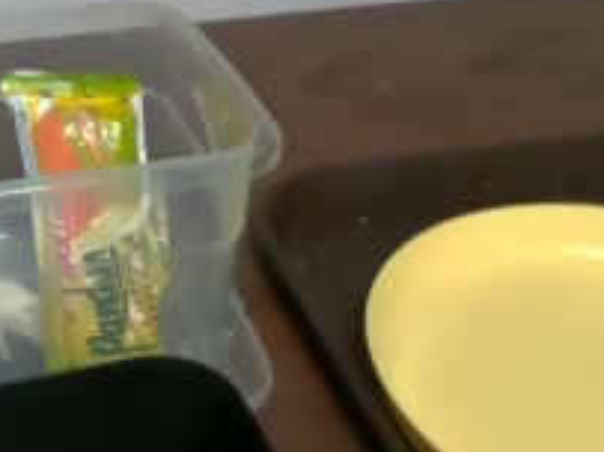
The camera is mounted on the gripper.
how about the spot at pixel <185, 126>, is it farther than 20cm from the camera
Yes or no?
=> Yes
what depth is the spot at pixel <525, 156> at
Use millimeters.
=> 487
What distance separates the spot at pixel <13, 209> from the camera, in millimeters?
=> 257
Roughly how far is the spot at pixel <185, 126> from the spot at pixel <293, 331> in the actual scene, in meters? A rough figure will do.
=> 0.09
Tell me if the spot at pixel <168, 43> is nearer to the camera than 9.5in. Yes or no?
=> No
